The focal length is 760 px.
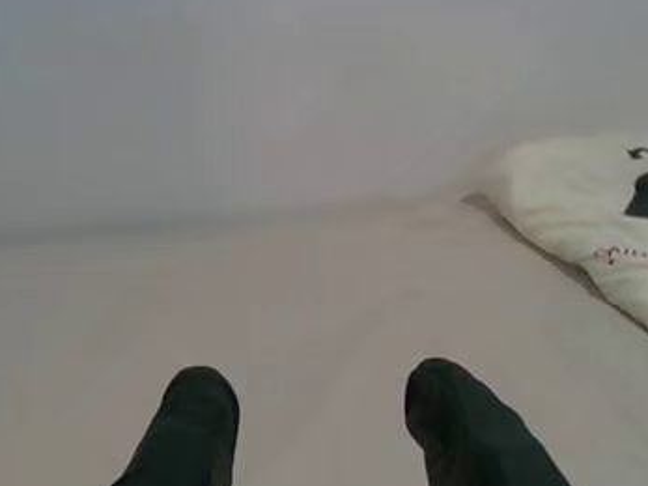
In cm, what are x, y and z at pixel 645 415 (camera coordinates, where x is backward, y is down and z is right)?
(-71.7, 16.0, 29.6)

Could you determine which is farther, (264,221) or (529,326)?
(264,221)

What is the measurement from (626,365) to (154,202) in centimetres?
57.4

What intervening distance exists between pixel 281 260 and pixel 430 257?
0.184 metres

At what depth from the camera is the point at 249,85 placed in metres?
0.926

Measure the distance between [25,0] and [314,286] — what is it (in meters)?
0.445

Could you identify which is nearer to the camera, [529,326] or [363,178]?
[529,326]

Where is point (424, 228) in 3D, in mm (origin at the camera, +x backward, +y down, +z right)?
(-1005, -18, 131)

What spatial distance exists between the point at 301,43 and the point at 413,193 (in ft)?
0.895

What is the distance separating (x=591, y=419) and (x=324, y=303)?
0.961ft

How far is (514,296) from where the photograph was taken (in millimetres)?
882

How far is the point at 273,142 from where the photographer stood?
971 millimetres

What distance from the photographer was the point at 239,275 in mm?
875

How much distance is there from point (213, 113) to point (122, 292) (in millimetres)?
250

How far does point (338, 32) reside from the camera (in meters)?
0.934

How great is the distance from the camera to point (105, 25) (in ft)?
2.769

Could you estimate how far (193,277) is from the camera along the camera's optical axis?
2.835 ft

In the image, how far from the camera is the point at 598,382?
758 millimetres

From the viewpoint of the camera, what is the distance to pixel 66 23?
830 mm

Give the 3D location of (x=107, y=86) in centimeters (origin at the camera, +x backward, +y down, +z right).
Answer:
(-87.2, -18.1, -25.1)
